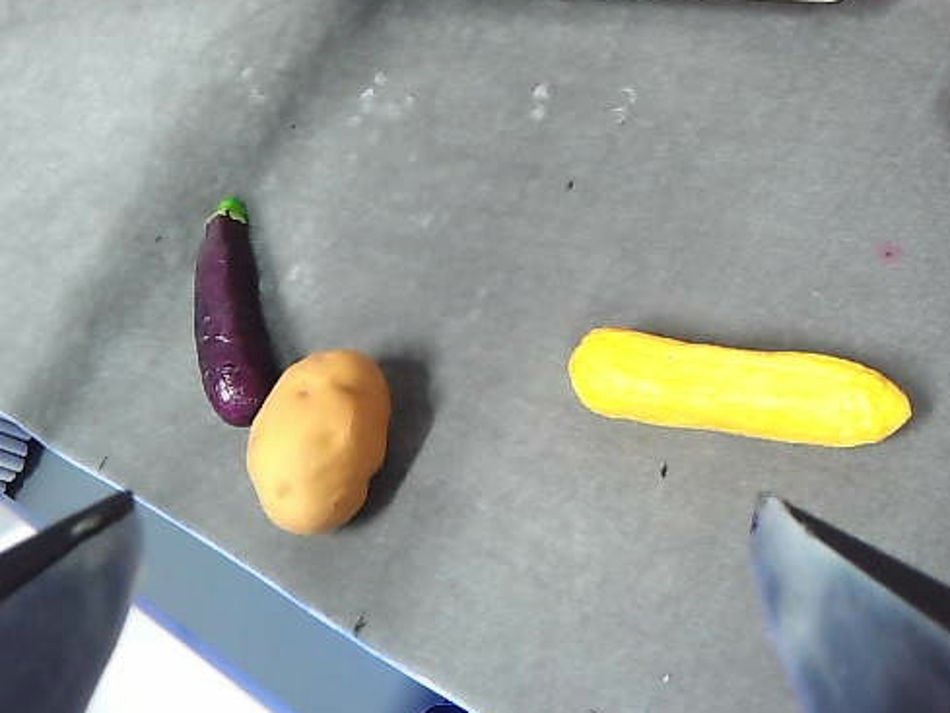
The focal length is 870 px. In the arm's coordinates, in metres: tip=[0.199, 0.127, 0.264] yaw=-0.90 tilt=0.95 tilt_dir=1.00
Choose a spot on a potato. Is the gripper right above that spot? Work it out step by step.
Potato: pixel (321, 438)
Going straight down, the gripper lands at: (716, 710)
Error right in the picture ≈ -0.157 m
Error up in the picture ≈ 0.118 m
Picture right, in the arm's axes = (cos(yaw), sin(yaw)) = (cos(-0.90), sin(-0.90)) = (0.622, -0.783)
Picture up, in the arm's axes = (-sin(yaw), cos(yaw)) = (0.783, 0.622)
Move = error right * picture right + error up * picture up = -0.157 * (0.622, -0.783) + 0.118 * (0.783, 0.622) = (-0.005, 0.196) m
Goal = tip + move = (0.199, 0.127) + (-0.005, 0.196) = (0.194, 0.323) m
Length of the move = sqrt((-0.005)^2 + 0.196^2) = 0.196 m
Lined up (within 0.02 m)? 0.196 >= 0.02, so no
